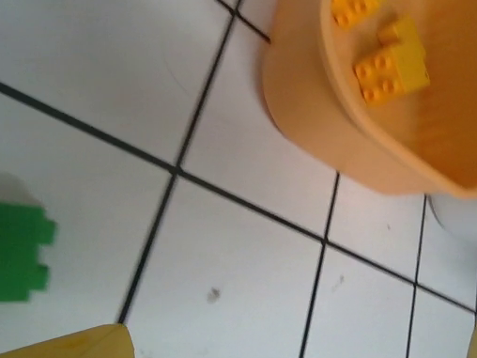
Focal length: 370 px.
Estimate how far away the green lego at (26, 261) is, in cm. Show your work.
Physical size ≈ 3.1 cm
Edges: (26, 206), (26, 300)
Size in pixels = 300 − 206 = 94 px
Distance from the camera = focal length × physical size ÷ size in pixels = 370 × 3.1 ÷ 94 = 12.2 cm
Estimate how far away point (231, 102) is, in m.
0.197
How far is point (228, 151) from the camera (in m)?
0.192
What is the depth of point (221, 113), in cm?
19.2
